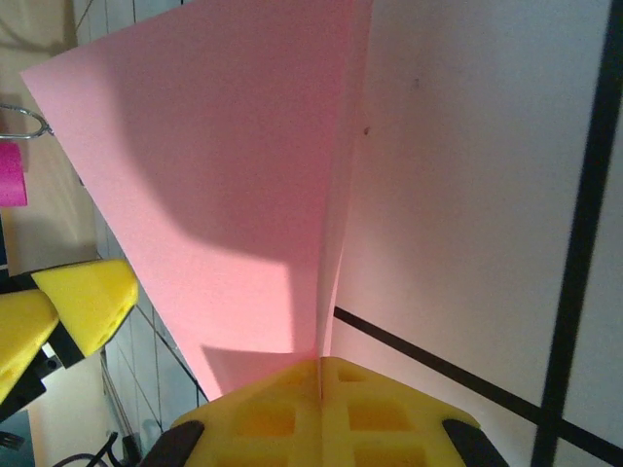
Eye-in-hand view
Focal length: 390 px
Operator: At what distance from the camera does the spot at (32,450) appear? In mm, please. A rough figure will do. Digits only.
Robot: 635
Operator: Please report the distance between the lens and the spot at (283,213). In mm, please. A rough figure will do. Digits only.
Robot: 112
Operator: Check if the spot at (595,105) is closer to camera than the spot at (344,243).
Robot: Yes.
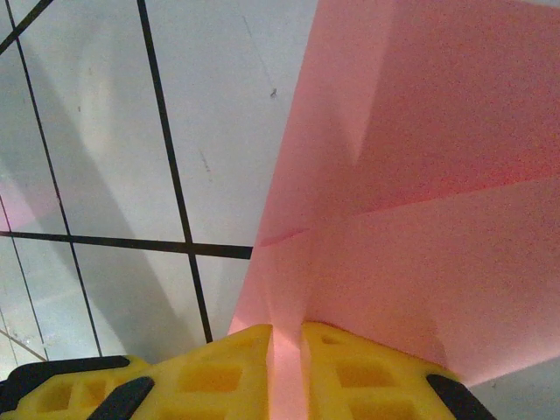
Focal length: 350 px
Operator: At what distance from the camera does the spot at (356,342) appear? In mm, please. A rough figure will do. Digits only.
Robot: 76
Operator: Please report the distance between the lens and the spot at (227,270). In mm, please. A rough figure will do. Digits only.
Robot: 107
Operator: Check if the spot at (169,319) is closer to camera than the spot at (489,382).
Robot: No.
